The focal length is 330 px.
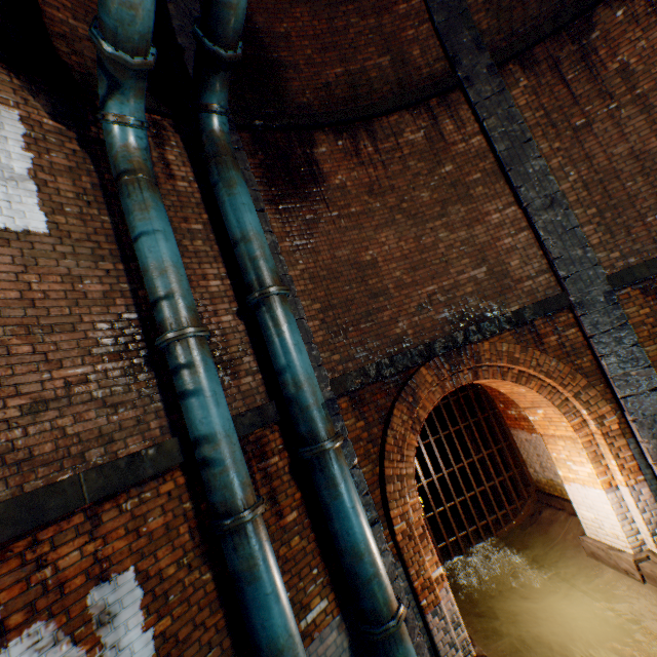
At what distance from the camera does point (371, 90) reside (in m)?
6.93

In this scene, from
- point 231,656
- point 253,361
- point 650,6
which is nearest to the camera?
point 231,656

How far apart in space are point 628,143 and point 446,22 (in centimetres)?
430

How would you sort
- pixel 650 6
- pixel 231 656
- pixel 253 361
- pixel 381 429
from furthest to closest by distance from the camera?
pixel 650 6, pixel 381 429, pixel 253 361, pixel 231 656

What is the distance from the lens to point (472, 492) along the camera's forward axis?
27.1ft

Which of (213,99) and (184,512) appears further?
(213,99)

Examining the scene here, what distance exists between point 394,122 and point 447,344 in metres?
4.74

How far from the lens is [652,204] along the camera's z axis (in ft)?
19.2

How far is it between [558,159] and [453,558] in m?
8.98

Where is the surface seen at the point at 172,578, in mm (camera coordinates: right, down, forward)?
(-1513, 2431, 3195)

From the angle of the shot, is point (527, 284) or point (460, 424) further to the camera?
point (460, 424)

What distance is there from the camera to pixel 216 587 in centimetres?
343

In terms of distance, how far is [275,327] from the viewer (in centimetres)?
438

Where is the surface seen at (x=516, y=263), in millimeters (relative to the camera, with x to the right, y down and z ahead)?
(3638, -1259, 6344)

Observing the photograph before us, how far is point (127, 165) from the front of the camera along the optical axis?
12.7 ft

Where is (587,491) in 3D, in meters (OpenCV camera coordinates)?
(4.79, 3.01, 6.07)

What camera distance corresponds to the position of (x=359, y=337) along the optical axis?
222 inches

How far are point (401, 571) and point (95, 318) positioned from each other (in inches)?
206

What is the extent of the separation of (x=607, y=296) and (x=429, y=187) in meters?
3.78

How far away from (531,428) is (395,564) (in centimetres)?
520

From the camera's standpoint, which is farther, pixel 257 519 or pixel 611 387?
pixel 611 387

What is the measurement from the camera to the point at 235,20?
3963mm

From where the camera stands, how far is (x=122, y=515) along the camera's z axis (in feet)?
10.1
